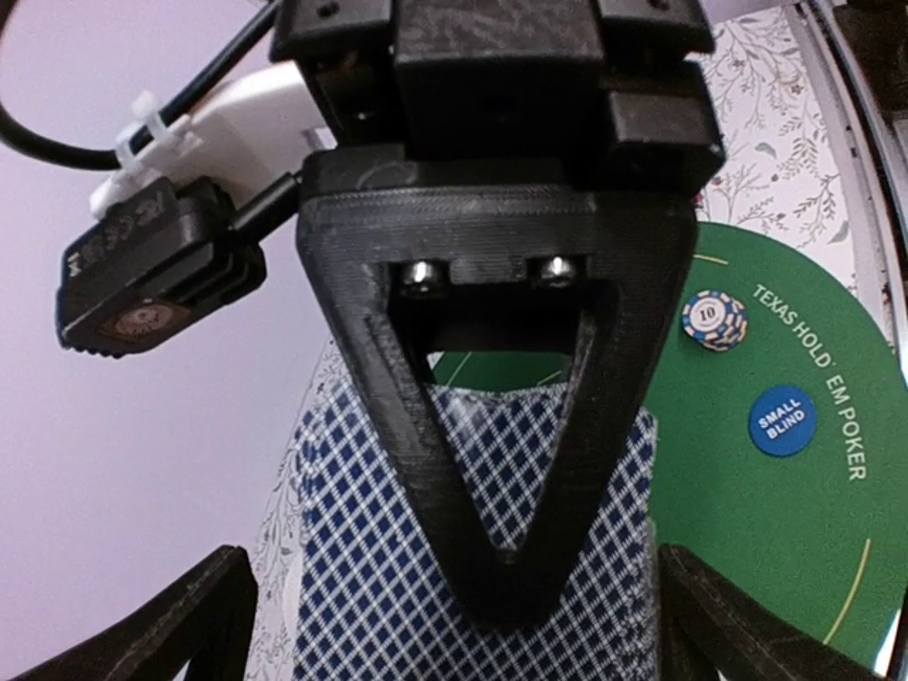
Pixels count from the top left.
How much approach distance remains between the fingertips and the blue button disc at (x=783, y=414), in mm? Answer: 154 mm
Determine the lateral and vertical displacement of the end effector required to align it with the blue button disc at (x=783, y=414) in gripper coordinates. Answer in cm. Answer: 21.8 cm to the right, 7.4 cm down
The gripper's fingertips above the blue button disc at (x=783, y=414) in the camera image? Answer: no
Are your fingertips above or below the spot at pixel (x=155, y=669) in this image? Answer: above
